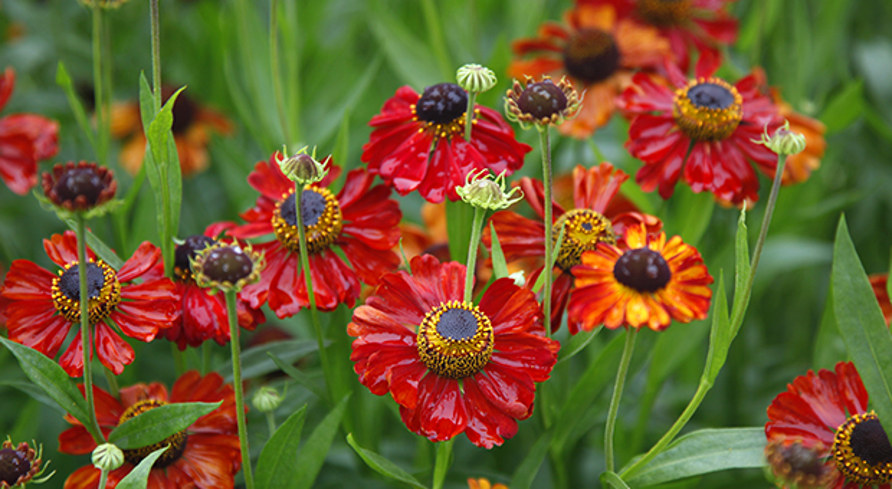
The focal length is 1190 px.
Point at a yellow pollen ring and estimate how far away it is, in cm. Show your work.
Location: (455, 348)
Opposite edges: (416, 338), (491, 348)
Size in the image = √((491 - 416)² + (348 - 338)²) = 76 px
True size ≈ 2.0 cm
Depth = focal length × true size / size in the image = 1190 × 2.0 / 76 = 31.3 cm
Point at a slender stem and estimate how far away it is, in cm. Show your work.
Location: (87, 334)
Opposite edges: (78, 213), (98, 443)
Size in the image = √((98 - 78)² + (443 - 213)²) = 231 px
True size ≈ 5.8 cm
Depth = focal length × true size / size in the image = 1190 × 5.8 / 231 = 29.9 cm
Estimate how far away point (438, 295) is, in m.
0.329
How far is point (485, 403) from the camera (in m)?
0.313
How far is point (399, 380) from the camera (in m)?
0.309
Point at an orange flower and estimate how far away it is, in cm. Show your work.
Location: (181, 128)
Opposite edges: (112, 133), (232, 130)
Size in the image = √((232 - 112)² + (133 - 130)²) = 120 px
True size ≈ 5.9 cm
Depth = focal length × true size / size in the image = 1190 × 5.9 / 120 = 58.5 cm
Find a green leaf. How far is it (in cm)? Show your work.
Location: (158, 424)
Opposite edges: (108, 442), (222, 401)
Size in the image = √((222 - 108)² + (442 - 401)²) = 121 px
True size ≈ 3.2 cm
Depth = focal length × true size / size in the image = 1190 × 3.2 / 121 = 31.5 cm
